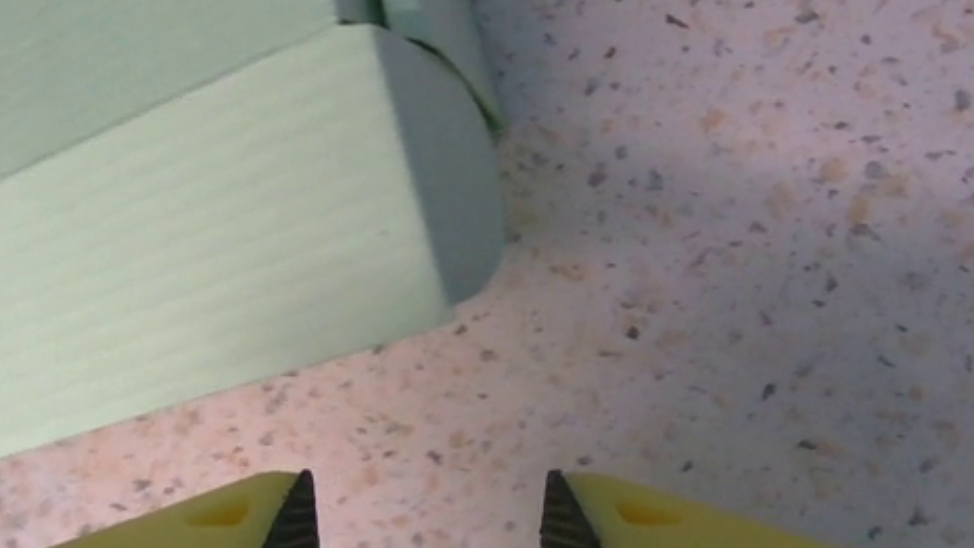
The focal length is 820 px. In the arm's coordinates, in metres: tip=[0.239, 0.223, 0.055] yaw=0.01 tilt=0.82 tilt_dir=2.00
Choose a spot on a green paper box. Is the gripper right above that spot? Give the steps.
Green paper box: at (124, 137)
Going straight down, the gripper lands at: (541, 489)
Offset right in the picture ≈ -0.043 m
Offset up in the picture ≈ 0.050 m
Picture right, in the arm's axes = (cos(yaw), sin(yaw)) = (cos(0.01), sin(0.01)) = (1.000, 0.010)
Picture up, in the arm's axes = (-sin(yaw), cos(yaw)) = (-0.010, 1.000)
Move = offset right * picture right + offset up * picture up = -0.043 * (1.000, 0.010) + 0.050 * (-0.010, 1.000) = (-0.043, 0.050) m
Goal = tip + move = (0.239, 0.223) + (-0.043, 0.050) = (0.196, 0.273) m
Distance to move = sqrt((-0.043)^2 + 0.050^2) = 0.066 m
Lined up (within 0.02 m)? 0.066 >= 0.02, so no
